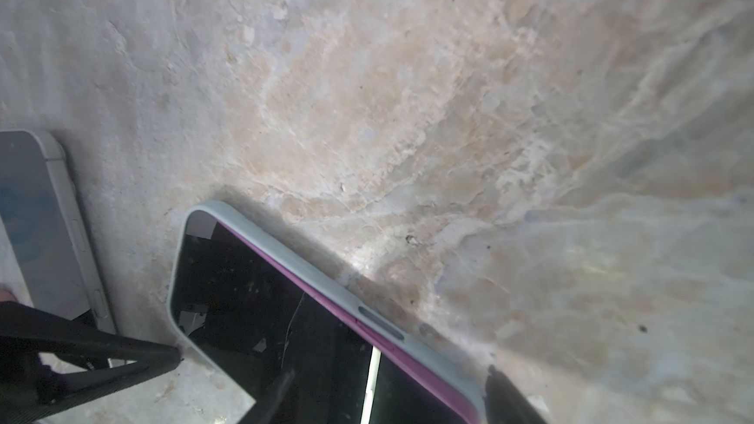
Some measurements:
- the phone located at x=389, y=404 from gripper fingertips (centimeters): 2.5
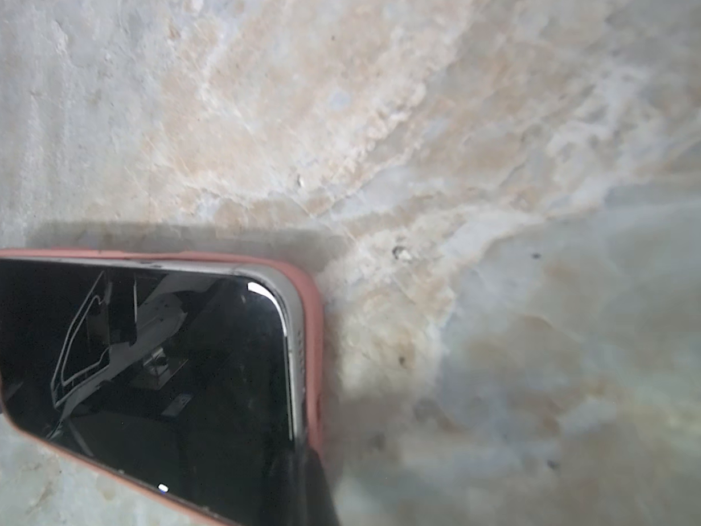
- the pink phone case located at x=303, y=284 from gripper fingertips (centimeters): 4.4
